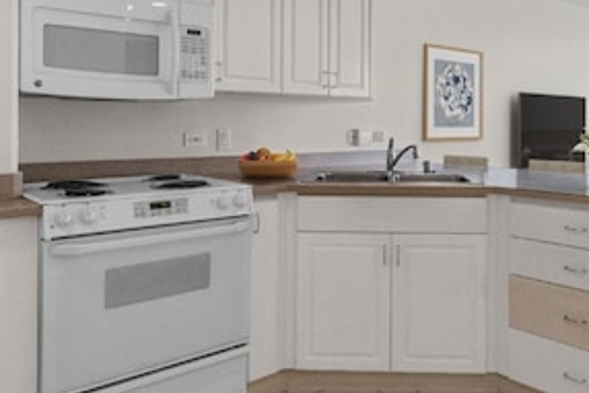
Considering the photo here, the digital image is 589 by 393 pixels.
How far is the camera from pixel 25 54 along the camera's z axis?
230 cm

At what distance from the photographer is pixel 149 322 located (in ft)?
7.59

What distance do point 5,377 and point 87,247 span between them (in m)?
0.46

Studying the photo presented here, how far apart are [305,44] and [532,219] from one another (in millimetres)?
1498

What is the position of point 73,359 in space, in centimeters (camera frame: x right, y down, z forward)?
(-73, 53, 217)

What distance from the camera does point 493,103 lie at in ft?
15.3

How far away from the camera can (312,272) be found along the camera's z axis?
8.79 ft

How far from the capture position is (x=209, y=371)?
2.48 meters

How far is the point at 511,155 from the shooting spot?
190 inches

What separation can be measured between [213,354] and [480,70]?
3163mm

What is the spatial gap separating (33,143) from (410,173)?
1.81m

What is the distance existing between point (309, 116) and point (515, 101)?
87.5 inches

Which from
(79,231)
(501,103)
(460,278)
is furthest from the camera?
(501,103)

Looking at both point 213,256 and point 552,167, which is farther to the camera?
point 552,167

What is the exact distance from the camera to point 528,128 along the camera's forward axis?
4.83 meters

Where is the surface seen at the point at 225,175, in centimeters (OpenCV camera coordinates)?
(-34, -12, 307)

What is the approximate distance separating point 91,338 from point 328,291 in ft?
3.20

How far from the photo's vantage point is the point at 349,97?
3497 millimetres

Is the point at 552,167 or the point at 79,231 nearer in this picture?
the point at 79,231

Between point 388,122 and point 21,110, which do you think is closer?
point 21,110

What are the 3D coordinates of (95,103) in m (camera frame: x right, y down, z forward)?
(-0.92, -0.45, 2.85)

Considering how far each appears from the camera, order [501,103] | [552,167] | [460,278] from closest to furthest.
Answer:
1. [460,278]
2. [552,167]
3. [501,103]

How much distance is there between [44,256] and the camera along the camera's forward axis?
210 cm
